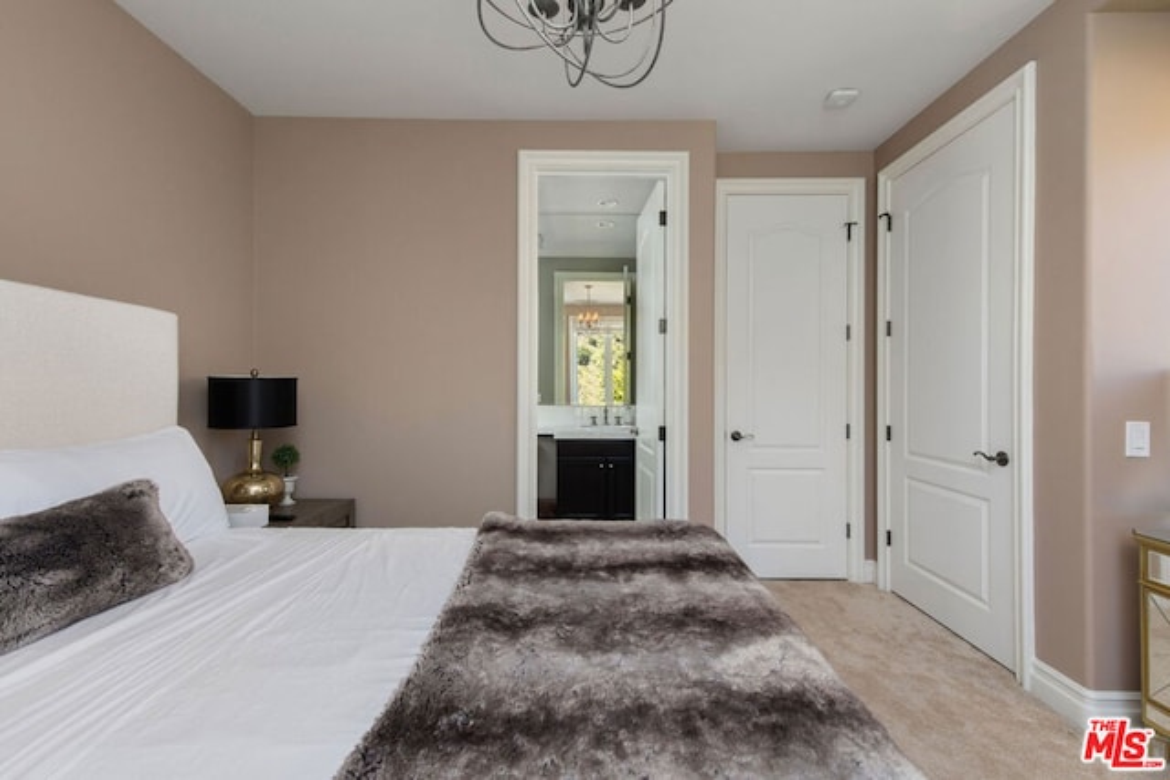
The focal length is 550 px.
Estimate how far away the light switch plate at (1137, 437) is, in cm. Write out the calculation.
Edge pixels: (1137, 420), (1137, 458)
Actual size ≈ 13.1 cm
Size in the image = 458 - 420 = 38 px
Depth = focal length × actual size / size in the image = 550 × 13.1 / 38 = 189.6 cm
